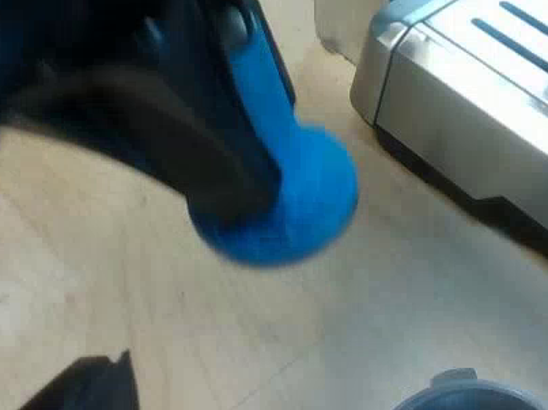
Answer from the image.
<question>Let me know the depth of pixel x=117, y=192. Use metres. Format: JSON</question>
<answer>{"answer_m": 0.344}</answer>
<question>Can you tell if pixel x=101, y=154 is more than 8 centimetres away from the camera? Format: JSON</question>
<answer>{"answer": true}</answer>
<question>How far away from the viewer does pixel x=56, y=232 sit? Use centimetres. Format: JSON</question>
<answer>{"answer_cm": 33.2}</answer>
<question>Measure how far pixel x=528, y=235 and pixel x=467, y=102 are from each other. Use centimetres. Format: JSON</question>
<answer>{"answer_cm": 6.2}</answer>
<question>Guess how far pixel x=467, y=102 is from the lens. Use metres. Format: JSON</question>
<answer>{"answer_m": 0.290}</answer>
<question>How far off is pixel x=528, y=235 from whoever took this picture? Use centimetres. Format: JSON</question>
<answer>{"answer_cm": 31.4}</answer>
